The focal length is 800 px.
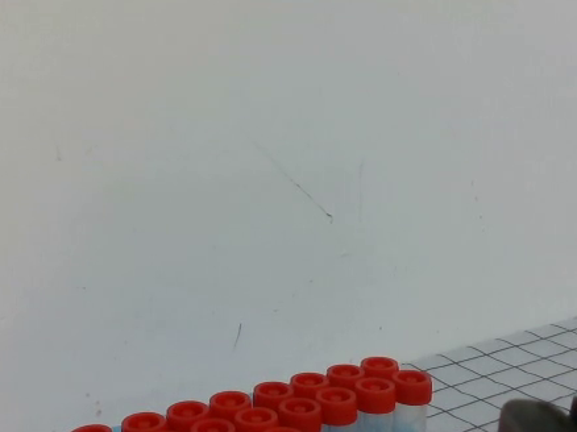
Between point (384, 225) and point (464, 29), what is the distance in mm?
236

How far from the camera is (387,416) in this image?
1.899 feet

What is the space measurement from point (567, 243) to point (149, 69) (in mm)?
637

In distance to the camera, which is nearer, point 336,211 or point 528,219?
point 336,211

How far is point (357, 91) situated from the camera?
0.849 meters

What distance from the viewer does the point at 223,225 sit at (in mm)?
782

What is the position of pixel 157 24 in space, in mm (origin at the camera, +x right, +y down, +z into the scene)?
(-115, -168, 711)

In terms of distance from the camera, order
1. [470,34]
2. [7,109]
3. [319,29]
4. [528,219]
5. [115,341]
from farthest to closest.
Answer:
[528,219], [470,34], [319,29], [115,341], [7,109]

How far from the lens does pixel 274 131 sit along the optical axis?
79.8 centimetres

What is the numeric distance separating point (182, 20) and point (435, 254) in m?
0.415

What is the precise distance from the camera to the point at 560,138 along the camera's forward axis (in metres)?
1.037

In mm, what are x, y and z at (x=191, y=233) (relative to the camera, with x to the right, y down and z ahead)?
(-93, 17, 763)

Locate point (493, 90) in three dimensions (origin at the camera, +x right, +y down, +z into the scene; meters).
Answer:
(0.238, -0.146, 0.958)

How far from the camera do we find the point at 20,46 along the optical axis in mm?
648

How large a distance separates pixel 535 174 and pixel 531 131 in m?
0.056

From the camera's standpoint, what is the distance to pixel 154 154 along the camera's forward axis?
728 mm

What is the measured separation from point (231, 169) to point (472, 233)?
13.83 inches

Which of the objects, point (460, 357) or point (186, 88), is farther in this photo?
point (460, 357)

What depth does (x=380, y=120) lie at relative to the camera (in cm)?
87.1

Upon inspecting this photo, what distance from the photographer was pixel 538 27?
981 millimetres

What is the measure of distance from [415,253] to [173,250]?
1.026ft

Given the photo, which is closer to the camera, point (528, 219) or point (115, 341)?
point (115, 341)

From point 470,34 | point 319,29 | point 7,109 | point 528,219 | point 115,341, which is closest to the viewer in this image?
point 7,109
